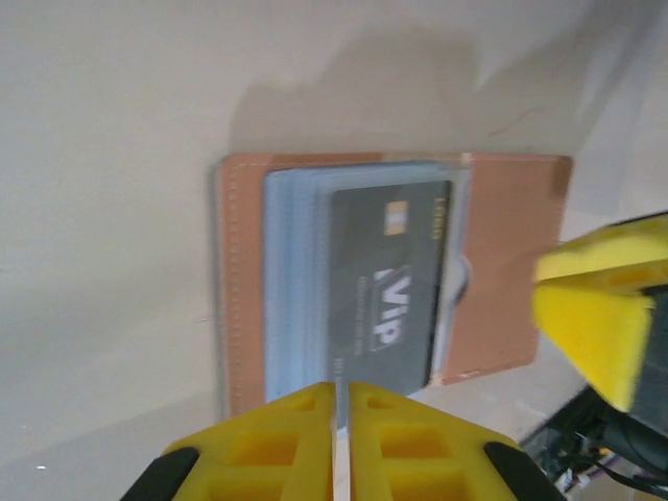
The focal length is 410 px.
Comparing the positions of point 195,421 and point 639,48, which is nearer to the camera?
point 195,421

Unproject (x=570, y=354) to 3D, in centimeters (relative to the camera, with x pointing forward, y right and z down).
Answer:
(12.6, 7.3, 3.2)

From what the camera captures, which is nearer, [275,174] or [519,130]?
[275,174]

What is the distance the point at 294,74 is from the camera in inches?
4.54

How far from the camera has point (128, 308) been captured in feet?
0.34

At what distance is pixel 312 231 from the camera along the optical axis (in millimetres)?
117

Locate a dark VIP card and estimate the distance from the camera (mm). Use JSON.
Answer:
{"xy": [386, 287], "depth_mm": 141}

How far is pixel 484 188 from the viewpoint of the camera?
0.17 m

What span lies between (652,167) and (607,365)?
27.9cm

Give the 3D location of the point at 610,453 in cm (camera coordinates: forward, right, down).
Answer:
(39.8, 27.0, 20.0)

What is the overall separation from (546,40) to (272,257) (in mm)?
165

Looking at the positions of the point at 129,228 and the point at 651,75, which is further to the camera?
the point at 651,75

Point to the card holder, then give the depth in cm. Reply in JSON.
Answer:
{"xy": [511, 262], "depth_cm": 18.5}

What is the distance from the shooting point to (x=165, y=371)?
0.378 feet

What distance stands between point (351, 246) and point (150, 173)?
59 millimetres

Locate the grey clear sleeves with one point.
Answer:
(297, 283)

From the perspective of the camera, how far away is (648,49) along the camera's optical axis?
25.3 cm

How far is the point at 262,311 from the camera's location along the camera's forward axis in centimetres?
12.1

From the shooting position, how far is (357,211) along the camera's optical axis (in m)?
0.12

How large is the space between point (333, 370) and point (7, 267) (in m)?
0.09
